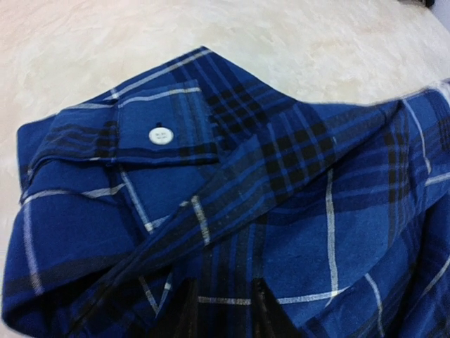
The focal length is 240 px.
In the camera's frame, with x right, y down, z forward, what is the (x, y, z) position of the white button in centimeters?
[-3.4, -1.6, 12.6]
